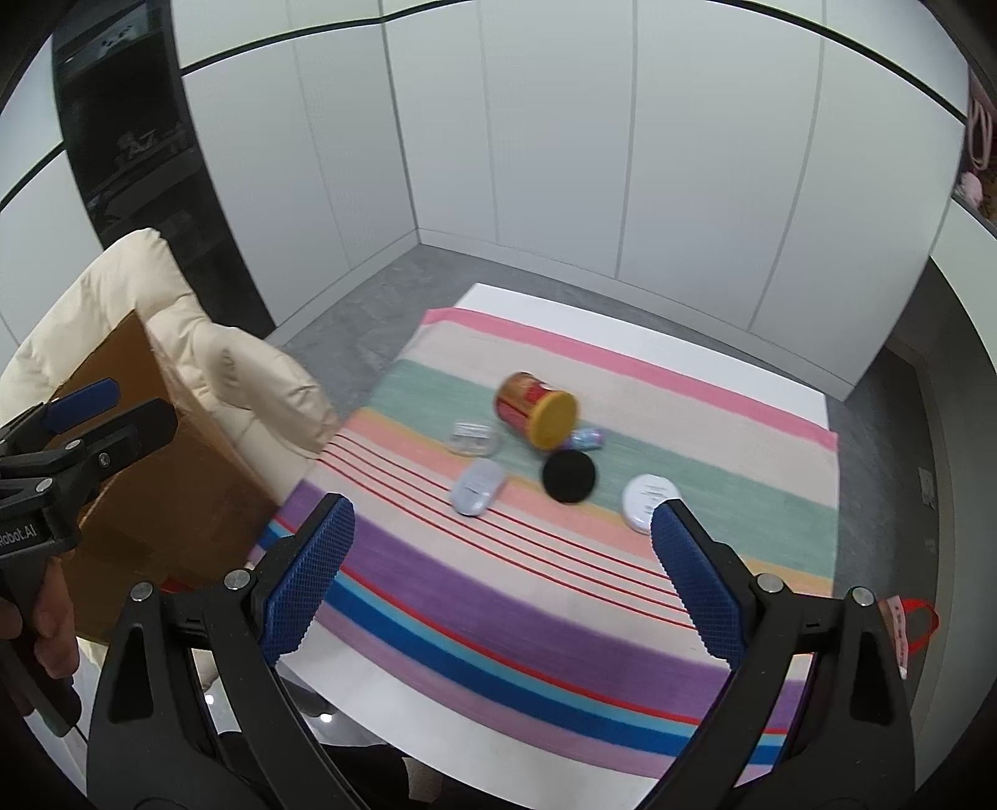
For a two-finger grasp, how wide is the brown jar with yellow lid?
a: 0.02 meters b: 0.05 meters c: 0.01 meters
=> b
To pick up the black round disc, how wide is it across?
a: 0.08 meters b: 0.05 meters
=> b
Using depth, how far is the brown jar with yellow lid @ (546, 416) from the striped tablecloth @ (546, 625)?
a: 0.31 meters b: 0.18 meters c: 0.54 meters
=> b
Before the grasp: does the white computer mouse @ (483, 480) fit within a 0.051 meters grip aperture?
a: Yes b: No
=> a
